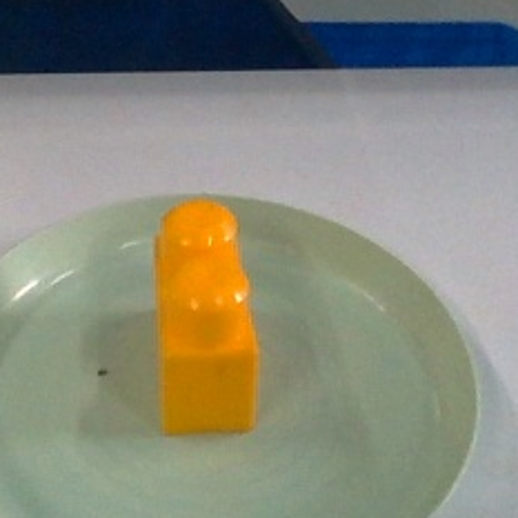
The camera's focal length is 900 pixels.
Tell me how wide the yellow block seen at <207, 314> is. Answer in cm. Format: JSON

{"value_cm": 2.9}

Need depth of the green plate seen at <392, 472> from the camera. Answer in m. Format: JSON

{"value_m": 0.279}

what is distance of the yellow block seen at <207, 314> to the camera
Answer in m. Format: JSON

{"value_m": 0.273}

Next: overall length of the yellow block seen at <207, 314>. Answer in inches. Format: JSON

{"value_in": 3.0}

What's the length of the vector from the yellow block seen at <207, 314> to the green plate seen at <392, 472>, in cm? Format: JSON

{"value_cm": 7.7}

